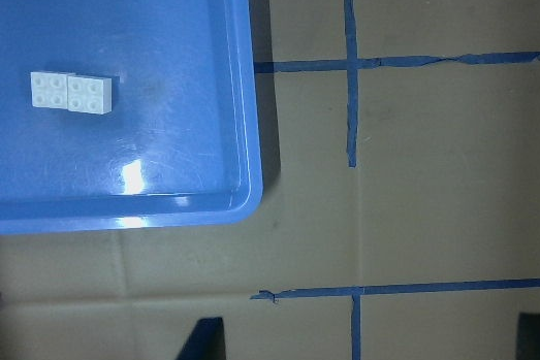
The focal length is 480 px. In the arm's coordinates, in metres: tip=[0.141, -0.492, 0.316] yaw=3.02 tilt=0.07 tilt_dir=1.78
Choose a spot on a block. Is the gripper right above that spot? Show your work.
Block: pixel (90, 93)
Spot straight below the gripper: (337, 154)
Gap right in the picture ≈ -0.226 m
Gap up in the picture ≈ 0.067 m
Picture right, in the arm's axes = (cos(yaw), sin(yaw)) = (cos(3.02), sin(3.02)) = (-0.993, 0.121)
Picture up, in the arm's axes = (-sin(yaw), cos(yaw)) = (-0.121, -0.993)
Move = gap right × picture right + gap up × picture up = -0.226 × (-0.993, 0.121) + 0.067 × (-0.121, -0.993) = (0.216, -0.094) m
Target = tip + move = (0.141, -0.492) + (0.216, -0.094) = (0.357, -0.586) m
Distance to move = √(0.216² + (-0.094)²) = 0.236 m
Lined up (within 0.02 m)? 0.236 ≥ 0.02, so no
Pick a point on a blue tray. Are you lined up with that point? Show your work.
Blue tray: pixel (140, 8)
Spot straight below the gripper: (337, 154)
Gap right in the picture ≈ -0.179 m
Gap up in the picture ≈ 0.142 m
Picture right, in the arm's axes = (cos(yaw), sin(yaw)) = (cos(3.02), sin(3.02)) = (-0.993, 0.121)
Picture up, in the arm's axes = (-sin(yaw), cos(yaw)) = (-0.121, -0.993)
Move = gap right × picture right + gap up × picture up = -0.179 × (-0.993, 0.121) + 0.142 × (-0.121, -0.993) = (0.161, -0.163) m
Target = tip + move = (0.141, -0.492) + (0.161, -0.163) = (0.302, -0.655) m
Distance to move = √(0.161² + (-0.163)²) = 0.229 m
Lined up (within 0.02 m)? 0.229 ≥ 0.02, so no
